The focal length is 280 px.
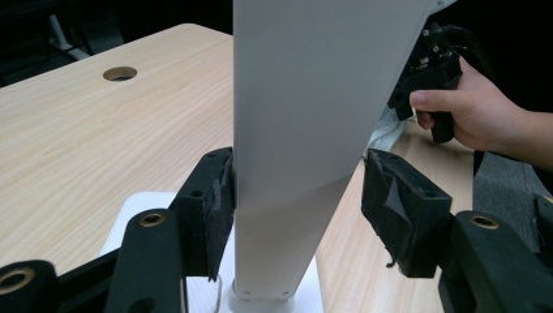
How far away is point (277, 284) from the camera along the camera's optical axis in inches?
7.20

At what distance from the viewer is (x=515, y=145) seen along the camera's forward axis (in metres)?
0.33

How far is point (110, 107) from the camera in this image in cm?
37.8

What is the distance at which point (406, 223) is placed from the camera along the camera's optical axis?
74 mm

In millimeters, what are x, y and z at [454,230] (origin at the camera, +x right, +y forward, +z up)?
(42, 66, -17)

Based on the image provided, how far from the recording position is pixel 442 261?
7.1cm

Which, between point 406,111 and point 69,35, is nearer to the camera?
point 406,111

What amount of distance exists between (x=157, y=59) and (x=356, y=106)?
0.50m

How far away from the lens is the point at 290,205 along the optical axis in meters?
0.10

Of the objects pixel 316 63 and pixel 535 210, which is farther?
pixel 535 210

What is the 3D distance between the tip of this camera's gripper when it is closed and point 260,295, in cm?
12.5

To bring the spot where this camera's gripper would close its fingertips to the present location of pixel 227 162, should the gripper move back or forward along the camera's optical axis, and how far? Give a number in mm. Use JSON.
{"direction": "back", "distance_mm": 20}

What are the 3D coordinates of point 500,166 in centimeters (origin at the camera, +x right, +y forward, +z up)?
(115.4, 144.8, -4.9)

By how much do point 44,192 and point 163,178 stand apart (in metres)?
0.11

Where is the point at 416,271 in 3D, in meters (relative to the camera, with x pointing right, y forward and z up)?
(0.038, 0.076, -0.031)

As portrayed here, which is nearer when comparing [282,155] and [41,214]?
[282,155]

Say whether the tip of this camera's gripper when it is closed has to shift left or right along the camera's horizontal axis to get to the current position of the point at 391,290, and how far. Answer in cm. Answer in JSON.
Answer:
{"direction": "right", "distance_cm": 8.7}

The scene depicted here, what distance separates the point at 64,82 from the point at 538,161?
63.8cm

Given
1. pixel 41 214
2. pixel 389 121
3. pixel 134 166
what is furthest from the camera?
pixel 389 121

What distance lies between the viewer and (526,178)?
140.2 centimetres

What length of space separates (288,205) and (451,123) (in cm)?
32.7

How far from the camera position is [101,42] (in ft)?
6.28

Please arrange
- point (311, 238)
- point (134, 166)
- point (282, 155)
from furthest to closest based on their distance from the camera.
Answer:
point (134, 166) → point (311, 238) → point (282, 155)

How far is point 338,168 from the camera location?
91 mm

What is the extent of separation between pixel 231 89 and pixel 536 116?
1.277 ft

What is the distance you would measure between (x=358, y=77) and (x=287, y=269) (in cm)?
13.1

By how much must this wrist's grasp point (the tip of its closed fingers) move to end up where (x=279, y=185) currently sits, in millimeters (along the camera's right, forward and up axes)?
(-8, -17, -2)
